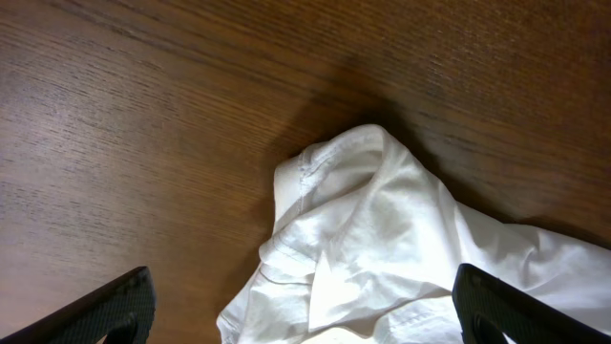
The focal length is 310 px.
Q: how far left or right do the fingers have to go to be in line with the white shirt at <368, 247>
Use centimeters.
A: Right: 3.5 cm
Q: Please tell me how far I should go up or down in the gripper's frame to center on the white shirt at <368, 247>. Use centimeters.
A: Down: 4.1 cm
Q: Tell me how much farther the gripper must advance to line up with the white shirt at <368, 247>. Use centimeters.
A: 6.7 cm
